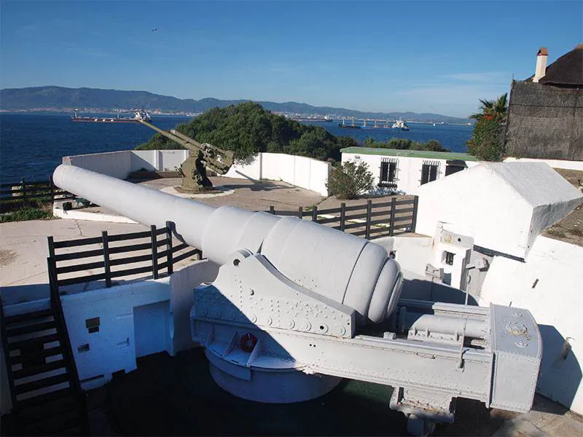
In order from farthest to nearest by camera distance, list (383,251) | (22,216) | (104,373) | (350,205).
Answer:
(350,205) > (22,216) > (104,373) > (383,251)

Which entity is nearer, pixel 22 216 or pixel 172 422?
pixel 172 422

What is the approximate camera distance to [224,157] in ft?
55.0

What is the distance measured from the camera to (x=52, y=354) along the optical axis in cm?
575

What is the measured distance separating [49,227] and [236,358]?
752 centimetres

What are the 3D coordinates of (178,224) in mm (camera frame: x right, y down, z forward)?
(-1820, 99, 7340)

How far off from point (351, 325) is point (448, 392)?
1.41 metres

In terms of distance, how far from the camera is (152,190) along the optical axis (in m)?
8.23

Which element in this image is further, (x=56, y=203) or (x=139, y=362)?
(x=56, y=203)

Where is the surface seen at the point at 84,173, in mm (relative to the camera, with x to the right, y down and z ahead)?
(-4838, -1050, 10703)

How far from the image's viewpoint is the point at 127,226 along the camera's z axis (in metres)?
11.5

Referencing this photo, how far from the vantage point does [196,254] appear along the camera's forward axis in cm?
887

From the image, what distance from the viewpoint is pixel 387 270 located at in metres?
5.63

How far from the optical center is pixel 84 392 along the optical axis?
5.87 m

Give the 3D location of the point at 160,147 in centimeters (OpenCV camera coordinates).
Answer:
(-780, -424, 2727)

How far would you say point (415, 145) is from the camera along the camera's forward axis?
31.6m

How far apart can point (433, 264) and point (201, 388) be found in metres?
5.22

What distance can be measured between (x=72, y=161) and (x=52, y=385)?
10.5 m

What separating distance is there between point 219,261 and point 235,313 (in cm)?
93

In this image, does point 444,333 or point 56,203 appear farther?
point 56,203

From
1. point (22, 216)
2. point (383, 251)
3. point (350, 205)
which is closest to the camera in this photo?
point (383, 251)

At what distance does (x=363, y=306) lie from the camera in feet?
18.4

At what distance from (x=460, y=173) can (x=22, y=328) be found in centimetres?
778
